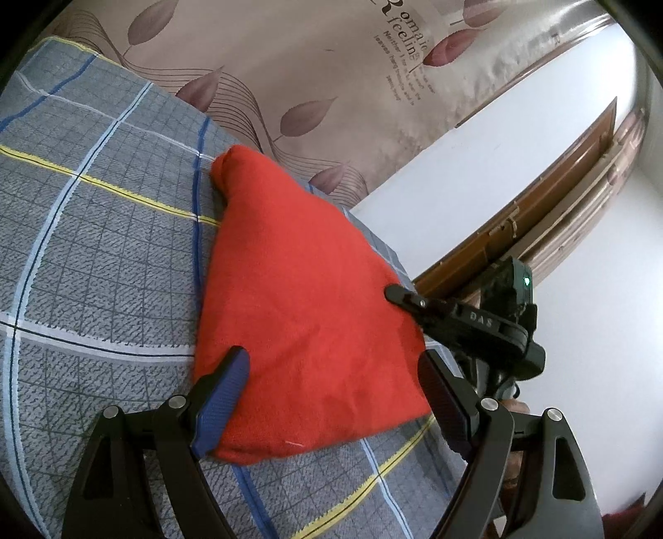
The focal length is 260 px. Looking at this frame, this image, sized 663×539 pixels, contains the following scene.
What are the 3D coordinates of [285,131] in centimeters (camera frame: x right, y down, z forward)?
(-7.0, -22.3, 33.2)

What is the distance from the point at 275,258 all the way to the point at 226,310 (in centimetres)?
4.6

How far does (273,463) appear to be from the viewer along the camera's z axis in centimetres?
10.3

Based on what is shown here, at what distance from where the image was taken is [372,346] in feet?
0.608

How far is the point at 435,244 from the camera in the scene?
2.575 ft

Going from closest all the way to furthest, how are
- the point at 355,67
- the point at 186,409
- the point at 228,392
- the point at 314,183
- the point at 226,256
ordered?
1. the point at 186,409
2. the point at 228,392
3. the point at 226,256
4. the point at 355,67
5. the point at 314,183

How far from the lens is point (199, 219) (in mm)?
175

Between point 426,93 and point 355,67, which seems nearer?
point 355,67

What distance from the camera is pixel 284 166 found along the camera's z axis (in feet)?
1.271

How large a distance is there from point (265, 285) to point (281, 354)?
39 mm

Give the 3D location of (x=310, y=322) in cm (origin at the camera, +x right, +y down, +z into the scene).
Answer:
(-1.3, 2.6, 15.2)

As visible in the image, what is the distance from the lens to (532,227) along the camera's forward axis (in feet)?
3.202

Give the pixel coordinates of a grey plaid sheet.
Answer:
[103,257]

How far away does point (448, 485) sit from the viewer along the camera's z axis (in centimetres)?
19.6

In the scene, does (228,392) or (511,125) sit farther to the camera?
(511,125)

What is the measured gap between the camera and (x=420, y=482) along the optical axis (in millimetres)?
168

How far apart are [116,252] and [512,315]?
30.9 cm

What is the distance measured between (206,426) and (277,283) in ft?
0.297
